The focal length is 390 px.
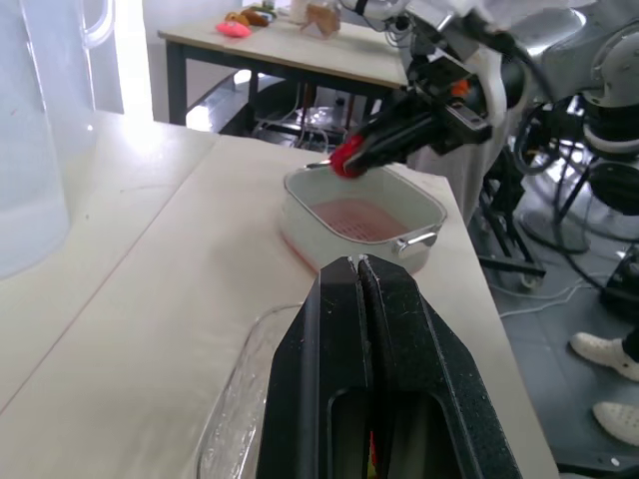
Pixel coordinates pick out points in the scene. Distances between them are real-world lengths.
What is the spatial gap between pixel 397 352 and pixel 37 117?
0.401 metres

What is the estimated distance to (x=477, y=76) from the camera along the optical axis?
27.1cm

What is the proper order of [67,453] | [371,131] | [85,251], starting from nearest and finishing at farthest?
1. [67,453]
2. [371,131]
3. [85,251]

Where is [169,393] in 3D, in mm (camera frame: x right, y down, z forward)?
(-108, 111, 280)

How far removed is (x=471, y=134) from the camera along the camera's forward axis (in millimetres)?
263

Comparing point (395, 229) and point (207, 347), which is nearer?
point (207, 347)

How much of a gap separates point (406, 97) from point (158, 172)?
380 mm

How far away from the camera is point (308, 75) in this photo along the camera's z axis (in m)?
1.169

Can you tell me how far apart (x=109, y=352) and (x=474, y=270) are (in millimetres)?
393

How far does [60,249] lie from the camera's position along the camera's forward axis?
384mm

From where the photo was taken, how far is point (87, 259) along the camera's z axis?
37.9 cm

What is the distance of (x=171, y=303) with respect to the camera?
351mm

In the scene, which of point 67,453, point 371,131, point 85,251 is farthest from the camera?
point 85,251

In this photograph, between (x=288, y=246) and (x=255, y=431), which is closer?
(x=255, y=431)

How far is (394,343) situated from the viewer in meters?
0.062

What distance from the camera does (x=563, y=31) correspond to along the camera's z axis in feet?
0.895

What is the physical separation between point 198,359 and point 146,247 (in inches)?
6.20

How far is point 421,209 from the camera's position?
44.8cm

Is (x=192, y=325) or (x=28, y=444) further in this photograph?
(x=192, y=325)

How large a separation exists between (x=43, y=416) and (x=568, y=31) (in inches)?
17.47

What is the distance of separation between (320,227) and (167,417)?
0.191m

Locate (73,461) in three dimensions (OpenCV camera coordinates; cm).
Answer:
(-15.1, 13.6, 23.7)

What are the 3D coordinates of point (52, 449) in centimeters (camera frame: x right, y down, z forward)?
(-16.6, 13.1, 24.1)
